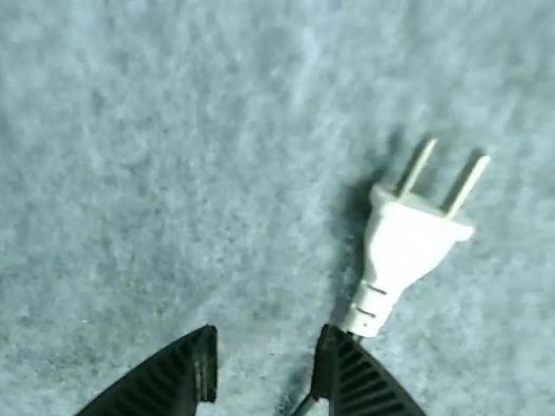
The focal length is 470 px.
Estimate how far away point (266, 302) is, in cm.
13.2
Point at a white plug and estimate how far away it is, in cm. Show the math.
Location: (410, 233)
Opposite edges: (366, 229), (450, 248)
Apparent size = √((450 − 366)² + (248 − 229)²) = 86 px
True size ≈ 2.0 cm
Distance from the camera = focal length × true size ÷ apparent size = 470 × 2.0 ÷ 86 = 10.9 cm
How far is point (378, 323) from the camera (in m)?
0.125
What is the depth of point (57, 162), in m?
0.116
